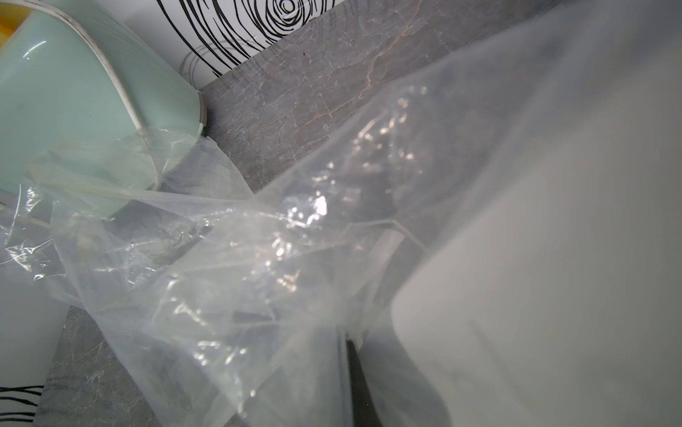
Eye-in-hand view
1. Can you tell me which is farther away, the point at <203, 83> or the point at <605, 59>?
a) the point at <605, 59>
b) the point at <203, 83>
b
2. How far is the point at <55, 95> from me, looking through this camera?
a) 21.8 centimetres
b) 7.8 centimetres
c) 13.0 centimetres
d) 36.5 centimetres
a
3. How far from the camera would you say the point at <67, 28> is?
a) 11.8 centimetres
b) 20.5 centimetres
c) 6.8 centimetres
b
